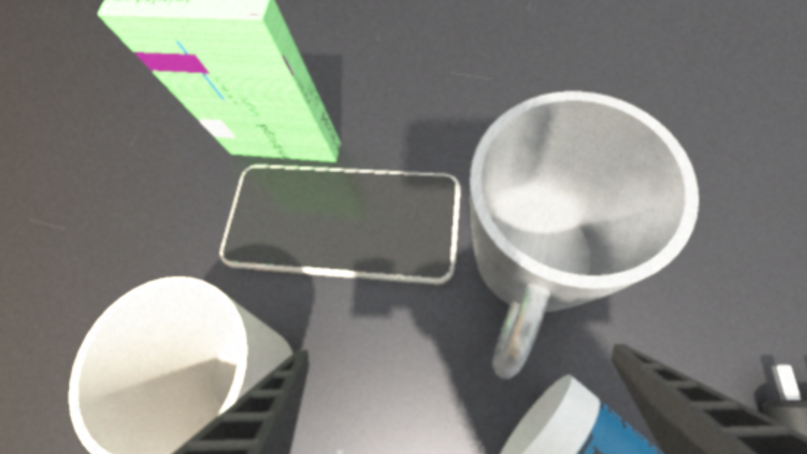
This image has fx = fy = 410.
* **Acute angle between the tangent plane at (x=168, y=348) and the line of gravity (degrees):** 8
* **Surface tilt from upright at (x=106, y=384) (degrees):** 8
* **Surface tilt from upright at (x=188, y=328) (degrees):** 8
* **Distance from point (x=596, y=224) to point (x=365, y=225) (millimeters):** 141
